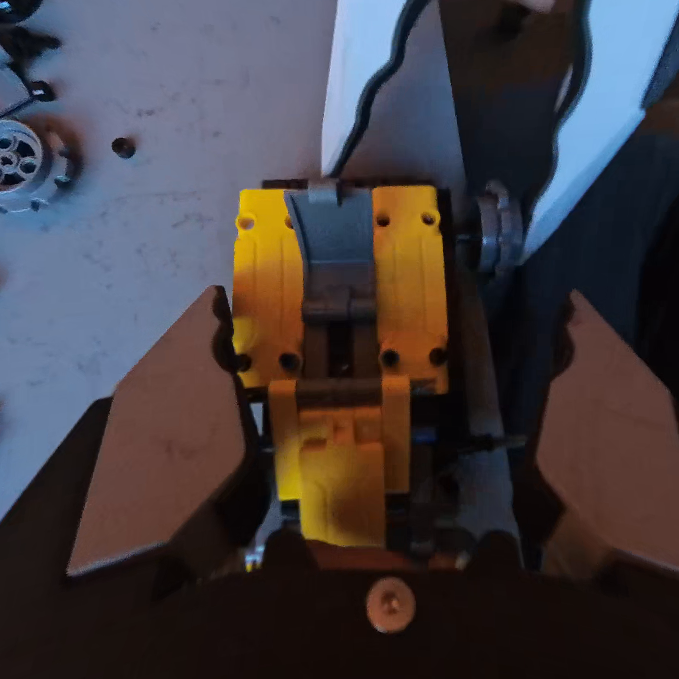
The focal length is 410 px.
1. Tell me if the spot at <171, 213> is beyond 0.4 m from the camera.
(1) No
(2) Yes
1
